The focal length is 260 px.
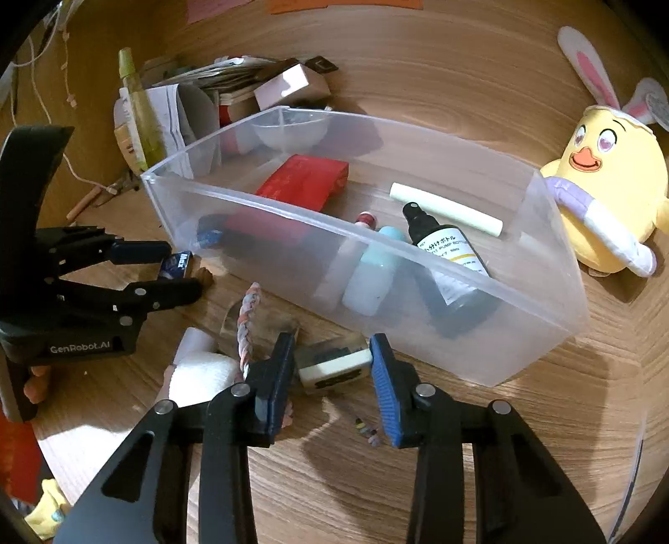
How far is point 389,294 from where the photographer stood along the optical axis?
104 millimetres

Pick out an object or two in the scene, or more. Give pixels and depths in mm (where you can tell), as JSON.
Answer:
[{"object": "translucent plastic bin", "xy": [544, 301]}, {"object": "small cream block", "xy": [335, 366], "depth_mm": 109}, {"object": "dark pump bottle", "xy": [444, 252]}]

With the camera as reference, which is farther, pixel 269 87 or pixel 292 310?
pixel 269 87

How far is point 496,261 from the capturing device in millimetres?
177

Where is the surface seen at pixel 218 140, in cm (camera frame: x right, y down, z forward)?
(-9.2, -11.4, 17.8)

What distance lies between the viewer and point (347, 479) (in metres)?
0.09

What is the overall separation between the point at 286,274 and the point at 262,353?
0.143 ft

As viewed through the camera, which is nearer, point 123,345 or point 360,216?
point 123,345

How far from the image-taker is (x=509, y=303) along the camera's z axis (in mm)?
71

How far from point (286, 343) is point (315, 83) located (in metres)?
0.30

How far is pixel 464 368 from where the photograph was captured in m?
0.12

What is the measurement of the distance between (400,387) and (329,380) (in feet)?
0.14

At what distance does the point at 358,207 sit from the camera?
225 millimetres

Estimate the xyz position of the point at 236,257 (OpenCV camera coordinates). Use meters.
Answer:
(-0.058, -0.013, 0.153)

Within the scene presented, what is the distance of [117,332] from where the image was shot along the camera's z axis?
8.8 cm

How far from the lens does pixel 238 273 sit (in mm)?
171

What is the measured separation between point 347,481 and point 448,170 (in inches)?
9.22

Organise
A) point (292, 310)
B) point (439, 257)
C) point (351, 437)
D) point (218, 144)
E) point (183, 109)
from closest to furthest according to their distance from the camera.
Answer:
point (439, 257)
point (351, 437)
point (292, 310)
point (218, 144)
point (183, 109)
